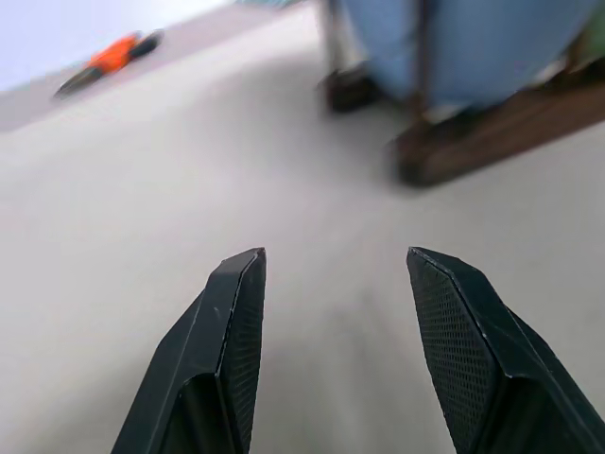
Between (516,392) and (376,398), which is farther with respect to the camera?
(376,398)

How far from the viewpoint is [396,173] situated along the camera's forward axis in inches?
7.08

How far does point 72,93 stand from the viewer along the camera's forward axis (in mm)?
414

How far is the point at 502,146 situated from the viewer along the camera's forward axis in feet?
0.534

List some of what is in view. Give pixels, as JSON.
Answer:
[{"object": "blue plate", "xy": [472, 47]}]

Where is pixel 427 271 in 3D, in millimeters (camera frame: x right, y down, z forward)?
(31, 10, 89)

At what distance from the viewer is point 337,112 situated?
23.3 centimetres

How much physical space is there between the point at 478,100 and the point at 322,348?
0.124 metres

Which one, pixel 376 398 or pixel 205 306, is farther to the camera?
pixel 376 398

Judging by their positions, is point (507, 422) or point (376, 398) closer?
point (507, 422)

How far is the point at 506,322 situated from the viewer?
66 mm

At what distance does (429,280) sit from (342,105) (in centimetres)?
16.7

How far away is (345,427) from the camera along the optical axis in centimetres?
9.5

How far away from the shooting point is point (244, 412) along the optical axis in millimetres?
71

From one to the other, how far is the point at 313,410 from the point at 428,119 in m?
0.129

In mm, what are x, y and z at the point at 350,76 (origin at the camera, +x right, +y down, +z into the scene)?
(31, -93, 227)

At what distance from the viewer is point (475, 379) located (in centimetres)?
6.5

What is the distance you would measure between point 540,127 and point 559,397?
14.6 cm
